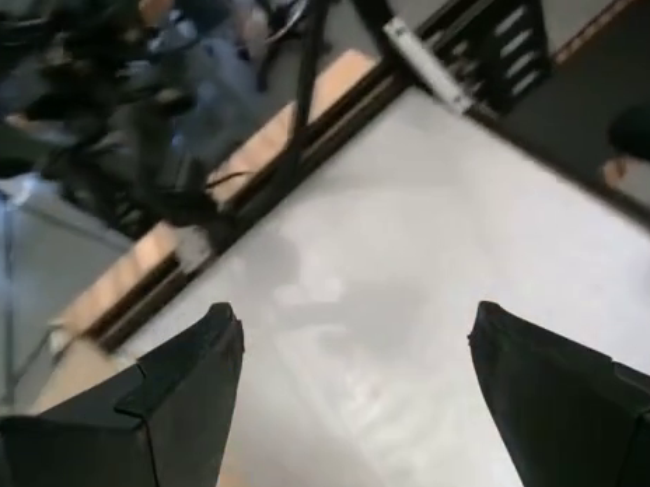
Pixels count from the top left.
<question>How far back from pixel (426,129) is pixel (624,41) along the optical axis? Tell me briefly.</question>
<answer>I'd say 89.8 centimetres.</answer>
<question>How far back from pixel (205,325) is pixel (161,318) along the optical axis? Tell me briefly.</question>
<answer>I'd say 60.7 centimetres.</answer>
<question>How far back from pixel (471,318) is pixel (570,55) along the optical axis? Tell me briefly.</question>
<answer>I'd say 113.1 centimetres.</answer>
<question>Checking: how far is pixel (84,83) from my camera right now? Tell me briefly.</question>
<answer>The depth is 38.5 centimetres.</answer>
